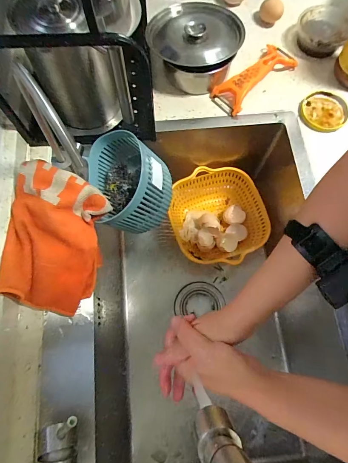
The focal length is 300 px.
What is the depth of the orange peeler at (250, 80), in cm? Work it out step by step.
Edge pixels: (224, 102), (285, 53)
True size ≈ 14.7 cm
Size in the image = √((285 − 224)² + (102 − 53)²) = 78 px
Distance from the camera = focal length × true size / size in the image = 300 × 14.7 / 78 = 56.5 cm
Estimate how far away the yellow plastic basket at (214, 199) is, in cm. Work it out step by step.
Edge pixels: (168, 217), (268, 217)
True size ≈ 22.3 cm
Size in the image = 268 − 168 = 100 px
Distance from the camera = focal length × true size / size in the image = 300 × 22.3 / 100 = 66.9 cm
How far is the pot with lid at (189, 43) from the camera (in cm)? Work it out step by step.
Edge pixels: (145, 37), (245, 37)
True size ≈ 18.5 cm
Size in the image = 245 − 145 = 100 px
Distance from the camera = focal length × true size / size in the image = 300 × 18.5 / 100 = 55.5 cm
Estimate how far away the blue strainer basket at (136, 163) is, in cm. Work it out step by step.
Edge pixels: (129, 131), (129, 232)
True size ≈ 17.5 cm
Size in the image = 232 − 131 = 101 px
Distance from the camera = focal length × true size / size in the image = 300 × 17.5 / 101 = 52.0 cm
